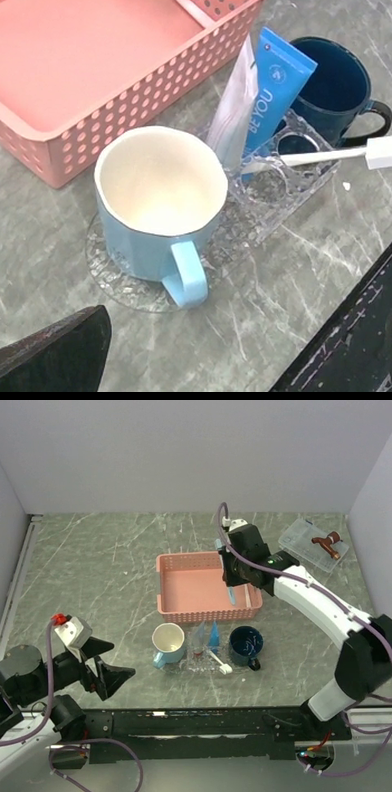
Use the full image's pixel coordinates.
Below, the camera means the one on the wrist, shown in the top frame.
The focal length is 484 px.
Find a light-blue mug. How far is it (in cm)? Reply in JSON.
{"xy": [162, 199], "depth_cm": 36.3}
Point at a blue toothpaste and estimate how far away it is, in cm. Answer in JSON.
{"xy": [281, 76], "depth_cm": 34.7}
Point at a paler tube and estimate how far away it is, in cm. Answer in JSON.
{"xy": [234, 98], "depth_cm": 32.2}
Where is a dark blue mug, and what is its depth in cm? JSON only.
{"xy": [335, 76], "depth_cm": 47.2}
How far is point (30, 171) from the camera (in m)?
0.408
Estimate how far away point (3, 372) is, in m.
0.092
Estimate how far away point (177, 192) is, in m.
0.356
